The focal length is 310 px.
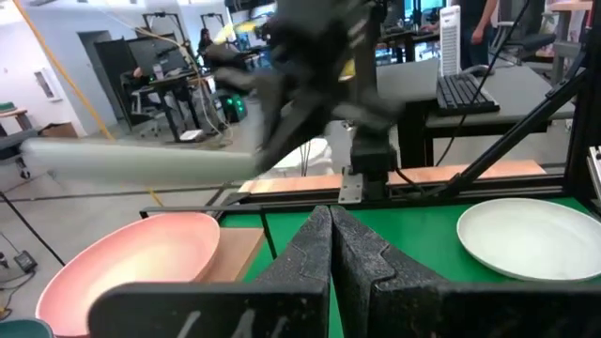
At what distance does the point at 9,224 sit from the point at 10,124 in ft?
5.38

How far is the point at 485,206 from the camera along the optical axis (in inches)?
21.41

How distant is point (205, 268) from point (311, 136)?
188mm

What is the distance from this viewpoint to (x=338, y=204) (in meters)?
0.67

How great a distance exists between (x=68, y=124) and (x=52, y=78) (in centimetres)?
78.3

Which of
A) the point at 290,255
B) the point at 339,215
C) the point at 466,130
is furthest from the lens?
the point at 466,130

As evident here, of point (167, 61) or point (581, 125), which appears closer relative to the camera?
point (581, 125)

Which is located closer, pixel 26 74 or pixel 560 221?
pixel 560 221

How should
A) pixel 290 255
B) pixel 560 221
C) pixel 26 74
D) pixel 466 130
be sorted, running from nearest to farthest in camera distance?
1. pixel 290 255
2. pixel 560 221
3. pixel 466 130
4. pixel 26 74

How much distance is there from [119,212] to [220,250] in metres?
2.87

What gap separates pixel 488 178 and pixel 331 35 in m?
0.56

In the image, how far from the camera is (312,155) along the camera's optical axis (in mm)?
1441

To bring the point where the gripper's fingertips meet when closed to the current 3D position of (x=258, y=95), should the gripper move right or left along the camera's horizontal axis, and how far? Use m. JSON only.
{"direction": "left", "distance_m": 0.051}

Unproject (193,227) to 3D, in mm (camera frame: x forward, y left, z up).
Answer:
(422, 152, -78)

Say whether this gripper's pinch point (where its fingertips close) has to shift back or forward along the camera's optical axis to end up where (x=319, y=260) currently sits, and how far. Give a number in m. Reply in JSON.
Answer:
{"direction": "back", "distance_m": 0.042}

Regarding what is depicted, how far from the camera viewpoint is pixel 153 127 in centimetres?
482.7

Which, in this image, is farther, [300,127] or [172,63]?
[172,63]

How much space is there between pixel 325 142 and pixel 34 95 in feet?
19.38

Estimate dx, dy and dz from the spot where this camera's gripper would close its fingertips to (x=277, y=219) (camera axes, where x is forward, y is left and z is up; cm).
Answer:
(57.5, 6.7, -8.7)

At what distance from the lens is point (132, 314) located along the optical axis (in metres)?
0.04

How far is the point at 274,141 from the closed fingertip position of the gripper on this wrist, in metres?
0.17

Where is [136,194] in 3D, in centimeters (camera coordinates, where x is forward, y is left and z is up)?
(303.0, 166.7, -23.0)

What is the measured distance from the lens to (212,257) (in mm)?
355

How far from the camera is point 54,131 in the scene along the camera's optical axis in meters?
5.22

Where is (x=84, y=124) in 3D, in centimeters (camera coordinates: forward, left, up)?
(541.2, 393.7, 85.5)

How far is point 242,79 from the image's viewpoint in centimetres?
29.8

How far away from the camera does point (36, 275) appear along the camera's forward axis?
211.5 cm
